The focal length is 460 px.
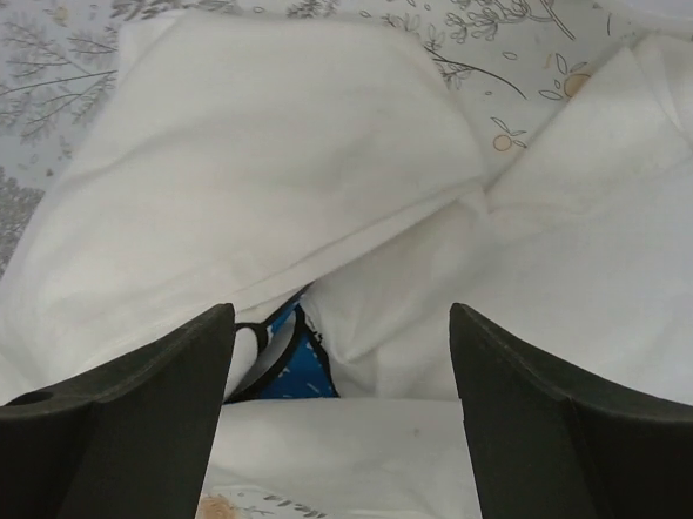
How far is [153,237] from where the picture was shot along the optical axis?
0.24m

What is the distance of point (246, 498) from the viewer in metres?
0.31

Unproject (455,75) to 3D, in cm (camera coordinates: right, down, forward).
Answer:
(5.5, -9.3, 23.1)

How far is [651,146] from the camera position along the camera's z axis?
214mm

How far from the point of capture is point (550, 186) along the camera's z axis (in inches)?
8.99

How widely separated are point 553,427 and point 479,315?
5.7 cm

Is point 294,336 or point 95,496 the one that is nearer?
point 95,496

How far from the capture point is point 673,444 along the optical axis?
4.8cm

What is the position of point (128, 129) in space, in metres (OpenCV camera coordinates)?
(-0.121, -0.072, 0.252)

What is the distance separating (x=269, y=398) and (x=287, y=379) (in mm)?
19

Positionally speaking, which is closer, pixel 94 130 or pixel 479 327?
pixel 479 327

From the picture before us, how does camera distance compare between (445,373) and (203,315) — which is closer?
(203,315)

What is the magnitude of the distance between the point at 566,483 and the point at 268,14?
25.9cm

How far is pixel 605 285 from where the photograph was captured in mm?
229

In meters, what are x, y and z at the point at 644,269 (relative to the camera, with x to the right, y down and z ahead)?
(0.145, 0.005, 0.223)

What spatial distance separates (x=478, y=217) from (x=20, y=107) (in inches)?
12.10

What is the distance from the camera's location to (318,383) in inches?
10.99

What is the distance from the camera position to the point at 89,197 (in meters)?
0.25

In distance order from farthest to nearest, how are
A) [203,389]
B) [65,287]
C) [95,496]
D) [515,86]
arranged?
1. [65,287]
2. [515,86]
3. [203,389]
4. [95,496]

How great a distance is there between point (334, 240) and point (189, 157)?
8.9 centimetres

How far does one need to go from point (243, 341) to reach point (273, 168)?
92 millimetres

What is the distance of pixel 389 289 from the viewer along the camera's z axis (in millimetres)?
259

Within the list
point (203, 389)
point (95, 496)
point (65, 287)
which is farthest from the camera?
point (65, 287)
